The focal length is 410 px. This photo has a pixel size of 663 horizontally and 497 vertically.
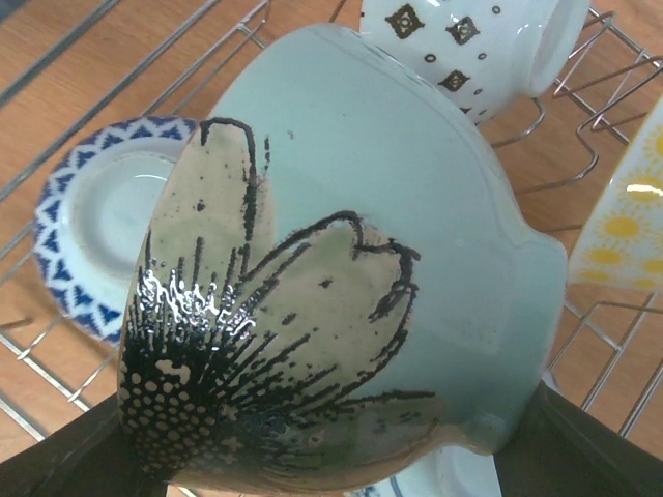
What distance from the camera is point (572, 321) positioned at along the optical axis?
0.251m

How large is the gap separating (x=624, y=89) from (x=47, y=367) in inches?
15.68

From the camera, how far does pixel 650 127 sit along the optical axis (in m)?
0.141

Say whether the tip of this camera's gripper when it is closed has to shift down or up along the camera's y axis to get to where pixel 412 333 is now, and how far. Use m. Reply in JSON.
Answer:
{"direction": "up", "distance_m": 0.020}

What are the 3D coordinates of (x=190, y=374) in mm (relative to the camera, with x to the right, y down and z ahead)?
(-21, 19, 61)

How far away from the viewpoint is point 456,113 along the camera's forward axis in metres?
0.082

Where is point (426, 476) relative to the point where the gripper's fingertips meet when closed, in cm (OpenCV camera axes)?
(3.6, 5.2, 5.5)

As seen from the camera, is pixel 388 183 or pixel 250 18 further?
pixel 250 18

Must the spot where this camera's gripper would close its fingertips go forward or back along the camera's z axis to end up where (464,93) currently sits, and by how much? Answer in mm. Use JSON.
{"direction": "forward", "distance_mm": 69}

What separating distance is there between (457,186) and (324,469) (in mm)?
54

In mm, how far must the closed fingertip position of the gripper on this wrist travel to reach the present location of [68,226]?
117

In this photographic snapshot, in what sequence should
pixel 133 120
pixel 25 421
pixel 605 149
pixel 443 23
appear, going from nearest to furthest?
pixel 443 23
pixel 133 120
pixel 25 421
pixel 605 149

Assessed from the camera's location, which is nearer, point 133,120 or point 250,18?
point 133,120

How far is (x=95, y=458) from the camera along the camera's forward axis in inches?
2.49

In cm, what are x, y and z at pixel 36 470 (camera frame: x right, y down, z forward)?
(-3.8, 3.0, 5.3)

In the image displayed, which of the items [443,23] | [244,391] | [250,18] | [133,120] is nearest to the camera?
[244,391]

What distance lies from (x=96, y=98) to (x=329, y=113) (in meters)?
0.223

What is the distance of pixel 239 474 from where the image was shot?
7.0 centimetres

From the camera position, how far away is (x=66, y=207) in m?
0.150

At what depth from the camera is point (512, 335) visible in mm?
71

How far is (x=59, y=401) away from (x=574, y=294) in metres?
0.300

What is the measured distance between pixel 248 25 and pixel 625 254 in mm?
237

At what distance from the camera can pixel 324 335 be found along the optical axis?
0.060 meters

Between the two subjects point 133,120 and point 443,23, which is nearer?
point 443,23

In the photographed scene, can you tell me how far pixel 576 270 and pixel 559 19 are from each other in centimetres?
10.2

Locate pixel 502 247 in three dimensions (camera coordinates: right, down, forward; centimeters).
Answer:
(3.1, 0.0, 7.1)

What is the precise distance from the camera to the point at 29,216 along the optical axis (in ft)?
0.716
